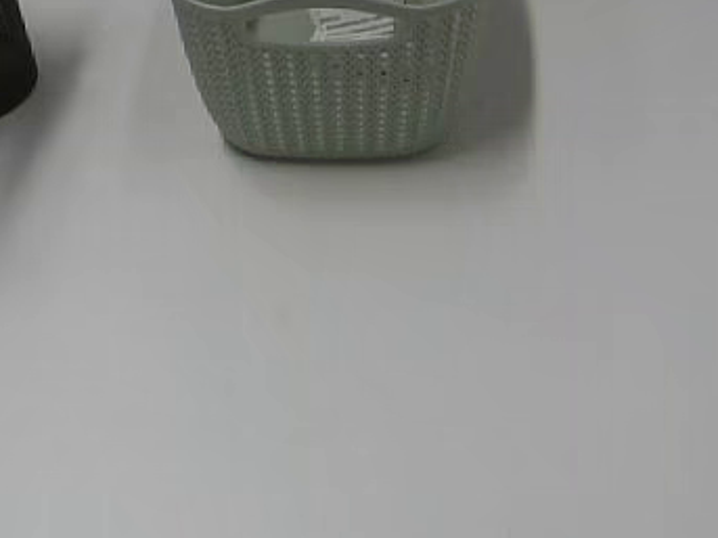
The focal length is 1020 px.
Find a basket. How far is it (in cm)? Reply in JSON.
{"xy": [312, 72], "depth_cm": 46.9}
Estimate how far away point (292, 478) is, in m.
0.408
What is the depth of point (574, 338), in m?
0.444
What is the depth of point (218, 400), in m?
0.434
